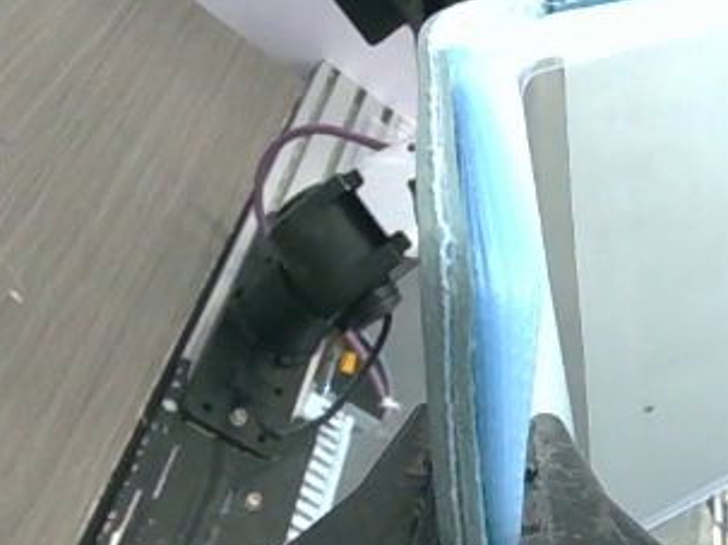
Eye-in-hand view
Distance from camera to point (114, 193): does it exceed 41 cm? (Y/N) Y
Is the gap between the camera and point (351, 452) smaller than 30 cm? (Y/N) N
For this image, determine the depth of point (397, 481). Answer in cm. 10.8
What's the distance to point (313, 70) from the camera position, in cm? 93.2
